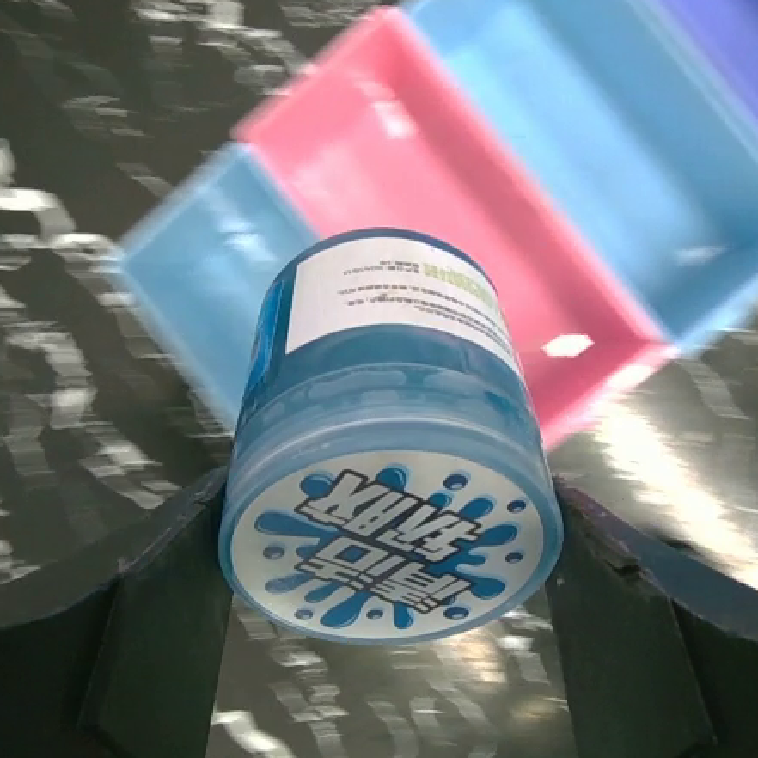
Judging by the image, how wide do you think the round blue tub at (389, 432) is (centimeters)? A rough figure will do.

6

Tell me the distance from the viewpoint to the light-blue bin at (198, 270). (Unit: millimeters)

317

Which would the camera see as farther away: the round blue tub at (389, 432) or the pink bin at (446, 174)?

pink bin

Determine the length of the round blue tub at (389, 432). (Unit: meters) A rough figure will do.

0.09

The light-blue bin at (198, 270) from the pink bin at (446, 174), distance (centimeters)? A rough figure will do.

13

